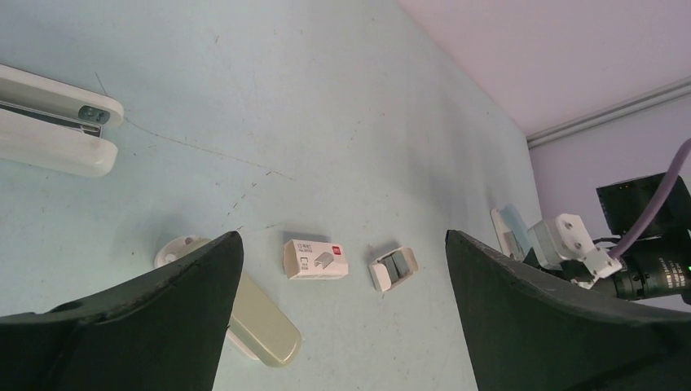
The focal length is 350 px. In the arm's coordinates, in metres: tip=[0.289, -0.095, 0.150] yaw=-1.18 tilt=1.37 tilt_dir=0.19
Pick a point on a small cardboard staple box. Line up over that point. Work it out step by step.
Small cardboard staple box: at (315, 261)
Spot straight below the gripper: (202, 281)
Error right in the image ≈ 0.082 m
Error up in the image ≈ 0.023 m
Image right, in the arm's axes = (cos(yaw), sin(yaw)) = (cos(-1.18), sin(-1.18)) = (0.381, -0.925)
Image up, in the arm's axes = (-sin(yaw), cos(yaw)) = (0.925, 0.381)
Move = error right × image right + error up × image up = 0.082 × (0.381, -0.925) + 0.023 × (0.925, 0.381) = (0.053, -0.067) m
Goal = tip + move = (0.289, -0.095) + (0.053, -0.067) = (0.342, -0.162) m
Length of the move = √(0.053² + (-0.067)²) = 0.085 m
Already lined up (within 0.02 m)? 0.085 ≥ 0.02, so no
